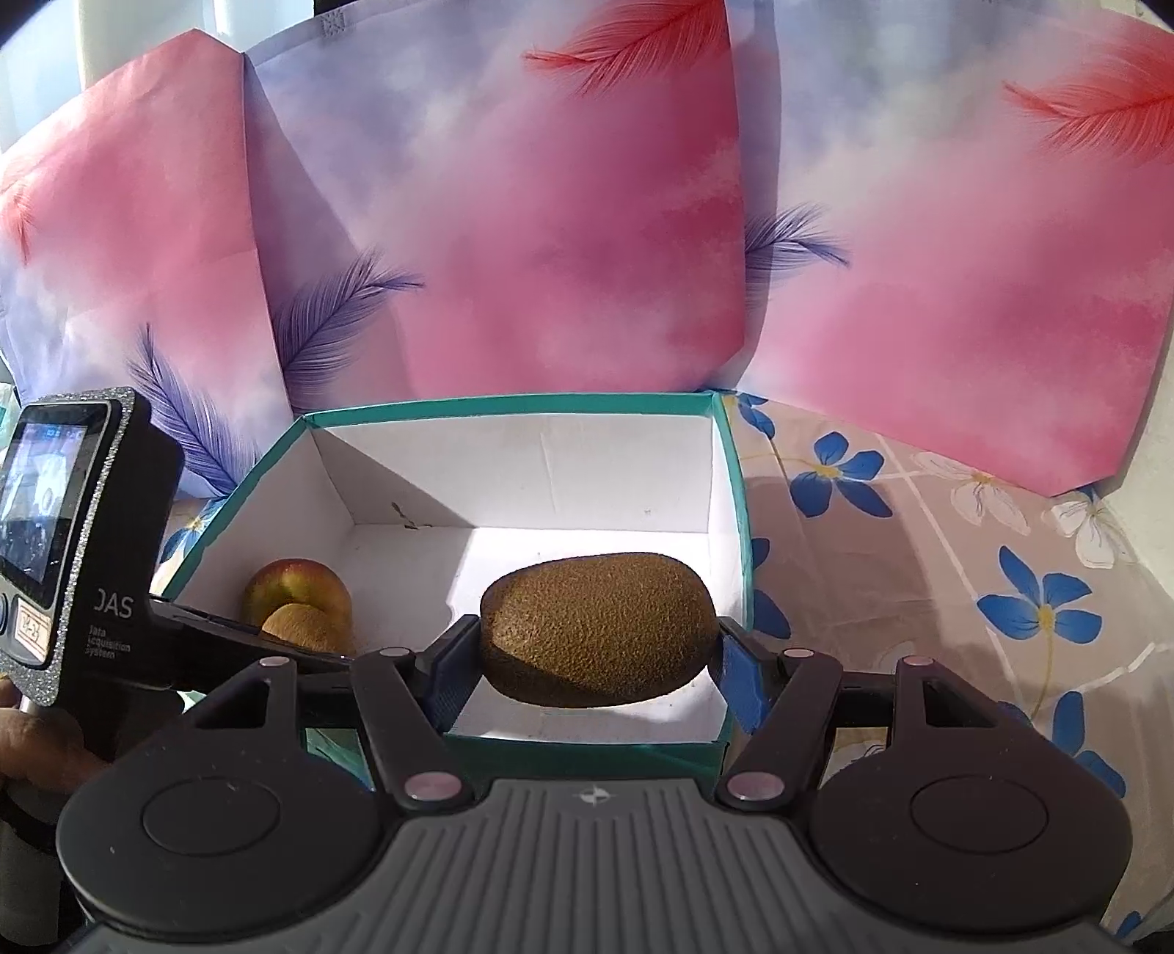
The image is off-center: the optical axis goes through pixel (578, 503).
Operator: Give the 3D coordinates of the russet apple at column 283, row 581 relative to the camera origin, in cm, with the axis convention x right, y down, z forward.
Robot: (-18.5, 5.1, 28.7)
